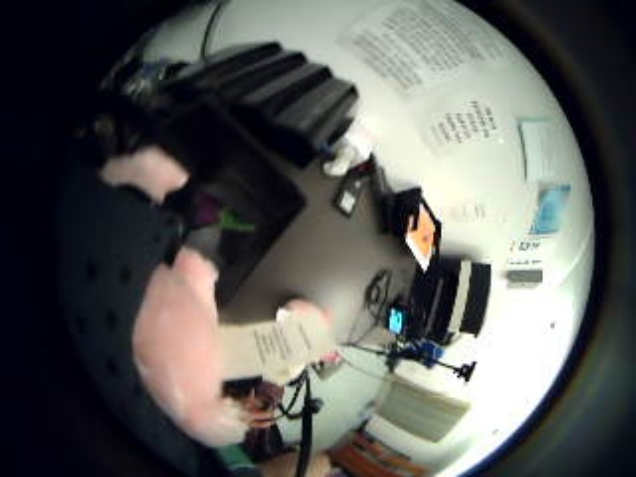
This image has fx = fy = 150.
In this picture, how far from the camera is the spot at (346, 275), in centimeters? Close to 51.4 centimeters.
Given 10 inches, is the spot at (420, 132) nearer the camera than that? no
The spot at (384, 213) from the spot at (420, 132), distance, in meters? It comes to 0.348 meters.
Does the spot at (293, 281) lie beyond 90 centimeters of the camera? no
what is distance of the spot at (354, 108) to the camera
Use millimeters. Approximately 412 millimeters.
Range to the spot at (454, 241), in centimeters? I'd say 82.1 centimeters.
